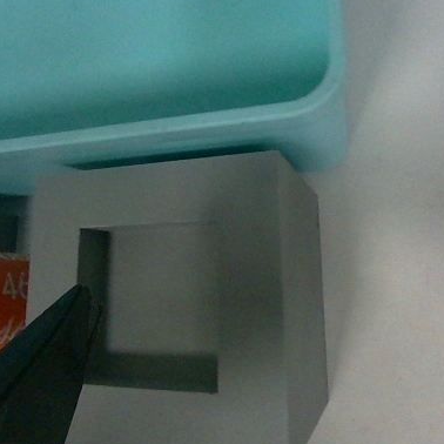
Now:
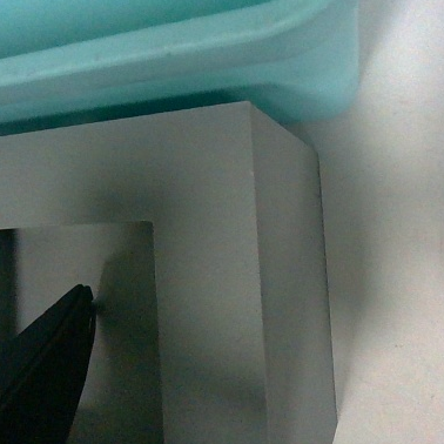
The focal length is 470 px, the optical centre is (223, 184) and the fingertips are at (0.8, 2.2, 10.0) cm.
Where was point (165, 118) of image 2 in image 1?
[228, 158]
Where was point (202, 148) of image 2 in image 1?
[250, 179]
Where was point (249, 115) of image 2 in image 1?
[279, 160]
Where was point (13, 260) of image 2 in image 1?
[109, 252]
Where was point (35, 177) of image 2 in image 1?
[138, 194]
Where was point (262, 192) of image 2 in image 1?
[285, 208]
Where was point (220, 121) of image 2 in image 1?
[261, 162]
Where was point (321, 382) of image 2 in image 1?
[316, 356]
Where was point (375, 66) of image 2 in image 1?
[358, 135]
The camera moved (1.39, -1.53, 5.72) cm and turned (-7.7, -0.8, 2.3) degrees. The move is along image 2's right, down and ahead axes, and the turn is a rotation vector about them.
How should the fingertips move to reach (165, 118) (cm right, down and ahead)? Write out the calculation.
Match in image 1: (228, 158)
Lens distortion: small
Corrected for the turn = (228, 158) rotated by (7.7, 0.8, -2.3) degrees = (232, 93)
Disparity in x = 232 - 165 = 67 px
Pixels from centre = 232 - 223 = 9 px
Depth = (focal length × move right - pixels from centre × move ahead) / disparity = (470 × 1.39 - 9 × 5.72) / 67 = (653.3 - 51.48) / 67 = 601.82 / 67 = 9.0 cm
Right of the camera = (x - centre x) × depth / focal length = (165 - 223) × 9.0 / 470 = -1.1 cm
Down from the camera = (y - centre y) × depth / focal length = (118 - 184) × 9.0 / 470 = -1.3 cm
From the fingertips = (right, down, depth) - fingertips = (-1.1, -1.3, 9.0) - (0.8, 2.2, 10.0) = (-1.9, -3.5, -1.0) cm
If I closed now, would that point be between the fingertips? no
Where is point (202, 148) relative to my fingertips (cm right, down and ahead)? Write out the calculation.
Match in image 1: (250, 179)
Lens distortion: small
Corrected for the turn = (250, 179) rotated by (7.7, 0.8, -2.3) degrees = (255, 114)
Disparity in x = 255 - 202 = 53 px
Pixels from centre = 255 - 223 = 32 px
Depth = (focal length × move right - pixels from centre × move ahead) / disparity = (470 × 1.39 - 32 × 5.72) / 53 = (653.3 - 183.04) / 53 = 470.26 / 53 = 8.9 cm
Right of the camera = (x - centre x) × depth / focal length = (202 - 223) × 8.9 / 470 = -0.4 cm
Down from the camera = (y - centre y) × depth / focal length = (148 - 184) × 8.9 / 470 = -0.7 cm
From the fingertips = (right, down, depth) - fingertips = (-0.4, -0.7, 8.9) - (0.8, 2.2, 10.0) = (-1.2, -2.9, -1.1) cm
If I closed now, would that point be between the fingertips? no
